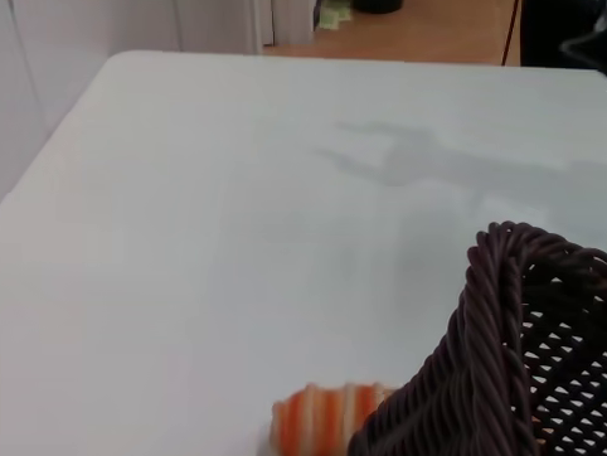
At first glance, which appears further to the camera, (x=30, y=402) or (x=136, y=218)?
(x=136, y=218)

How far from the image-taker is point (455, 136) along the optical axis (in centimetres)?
82.5

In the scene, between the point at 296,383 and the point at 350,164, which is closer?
the point at 296,383

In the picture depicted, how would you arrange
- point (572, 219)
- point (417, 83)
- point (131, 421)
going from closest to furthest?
point (131, 421), point (572, 219), point (417, 83)

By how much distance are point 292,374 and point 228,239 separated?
0.564ft

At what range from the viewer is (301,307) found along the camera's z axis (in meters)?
0.620

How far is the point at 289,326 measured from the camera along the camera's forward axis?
1.979ft

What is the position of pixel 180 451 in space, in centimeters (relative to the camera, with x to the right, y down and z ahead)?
(-8.2, 15.0, 51.1)

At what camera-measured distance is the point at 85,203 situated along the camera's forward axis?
0.740 metres

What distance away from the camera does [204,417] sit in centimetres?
53.4

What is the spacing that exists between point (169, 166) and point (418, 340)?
1.103 feet

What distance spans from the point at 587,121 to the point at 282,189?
354 millimetres

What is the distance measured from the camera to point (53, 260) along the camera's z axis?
2.209 feet

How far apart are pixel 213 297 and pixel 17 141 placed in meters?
0.275

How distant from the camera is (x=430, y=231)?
2.287ft

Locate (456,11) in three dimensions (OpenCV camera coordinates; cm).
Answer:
(49.3, -69.5, 250.6)

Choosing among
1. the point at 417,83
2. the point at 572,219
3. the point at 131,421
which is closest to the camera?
the point at 131,421

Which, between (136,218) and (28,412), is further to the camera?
(136,218)

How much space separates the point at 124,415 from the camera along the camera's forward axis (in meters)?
0.537

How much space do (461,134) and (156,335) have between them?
1.350 feet

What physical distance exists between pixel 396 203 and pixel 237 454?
312mm

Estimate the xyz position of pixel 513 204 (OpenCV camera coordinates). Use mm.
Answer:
(199, -22, 728)

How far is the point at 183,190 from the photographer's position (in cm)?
75.5
